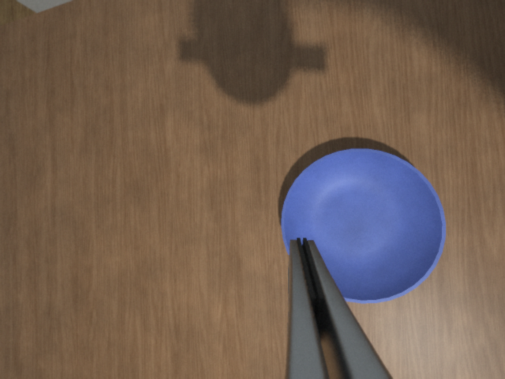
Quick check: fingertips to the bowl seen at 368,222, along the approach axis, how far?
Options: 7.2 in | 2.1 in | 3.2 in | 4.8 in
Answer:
7.2 in
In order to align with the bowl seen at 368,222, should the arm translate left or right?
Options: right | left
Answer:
right
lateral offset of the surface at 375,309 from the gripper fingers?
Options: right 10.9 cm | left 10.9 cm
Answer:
right 10.9 cm
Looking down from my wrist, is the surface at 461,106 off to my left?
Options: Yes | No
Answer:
No
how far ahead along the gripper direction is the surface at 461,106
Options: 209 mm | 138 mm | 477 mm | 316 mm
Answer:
209 mm
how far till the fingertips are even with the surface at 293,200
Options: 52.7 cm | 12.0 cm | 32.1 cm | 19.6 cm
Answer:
19.6 cm
